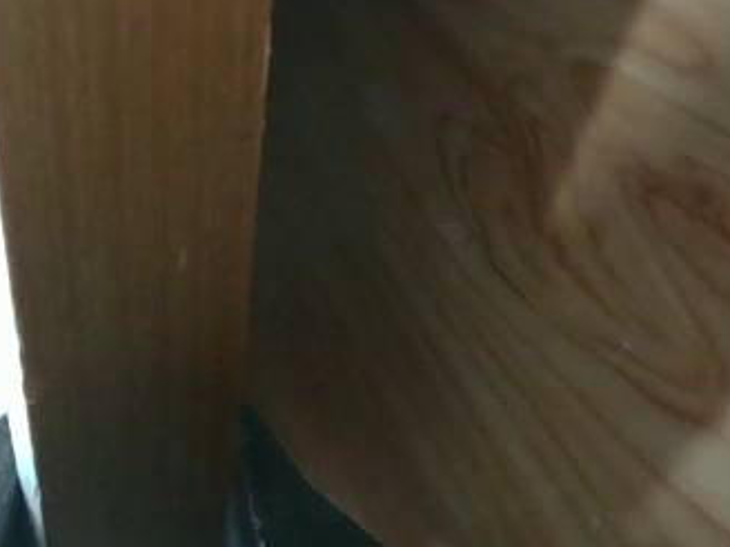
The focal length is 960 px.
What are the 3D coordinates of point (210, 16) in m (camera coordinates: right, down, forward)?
(-0.012, -0.020, 0.074)

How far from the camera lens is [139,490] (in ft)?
0.332

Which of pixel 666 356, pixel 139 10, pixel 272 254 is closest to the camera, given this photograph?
pixel 139 10

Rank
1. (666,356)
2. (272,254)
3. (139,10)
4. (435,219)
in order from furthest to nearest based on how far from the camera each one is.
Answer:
(272,254) → (435,219) → (666,356) → (139,10)

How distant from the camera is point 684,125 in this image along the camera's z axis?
0.294ft

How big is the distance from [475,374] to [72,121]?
0.202ft

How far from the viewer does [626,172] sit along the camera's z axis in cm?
9.5

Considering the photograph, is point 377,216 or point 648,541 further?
point 377,216

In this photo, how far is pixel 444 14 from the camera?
114 mm

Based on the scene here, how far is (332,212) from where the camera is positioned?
0.141 metres

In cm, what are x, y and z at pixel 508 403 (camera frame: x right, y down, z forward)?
(1.5, 1.5, 11.4)

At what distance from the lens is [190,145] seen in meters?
0.080

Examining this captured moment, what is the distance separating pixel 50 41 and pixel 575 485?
71 mm

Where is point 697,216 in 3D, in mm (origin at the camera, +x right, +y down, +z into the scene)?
(28, -5, 90)

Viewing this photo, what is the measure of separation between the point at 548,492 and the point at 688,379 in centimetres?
2.4

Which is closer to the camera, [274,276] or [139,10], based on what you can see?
[139,10]

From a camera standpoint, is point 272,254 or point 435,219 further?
point 272,254

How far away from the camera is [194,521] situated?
108 millimetres

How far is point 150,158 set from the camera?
0.079 meters

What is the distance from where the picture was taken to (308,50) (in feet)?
0.461

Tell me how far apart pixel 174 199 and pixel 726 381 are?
0.163 feet

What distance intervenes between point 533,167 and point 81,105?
0.166ft
